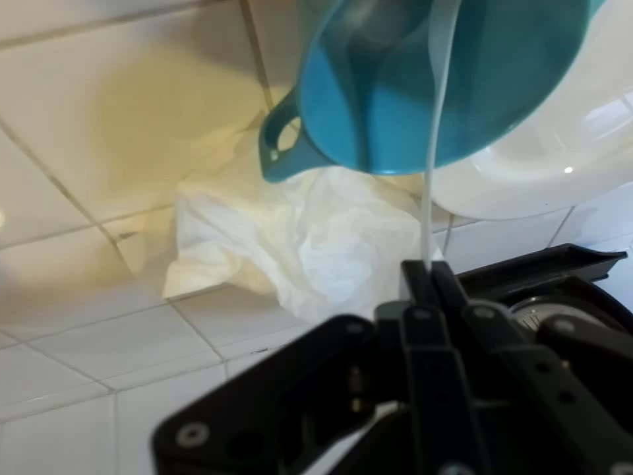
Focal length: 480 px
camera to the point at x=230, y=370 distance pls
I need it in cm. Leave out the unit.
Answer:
51.2
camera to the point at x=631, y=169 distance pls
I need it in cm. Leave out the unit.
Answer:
33.0
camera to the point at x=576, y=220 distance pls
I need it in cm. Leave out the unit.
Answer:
43.3
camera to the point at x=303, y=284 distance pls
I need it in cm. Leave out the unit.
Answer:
29.1
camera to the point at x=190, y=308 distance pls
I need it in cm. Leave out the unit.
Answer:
39.8
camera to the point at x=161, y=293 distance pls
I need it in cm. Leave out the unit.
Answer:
27.7
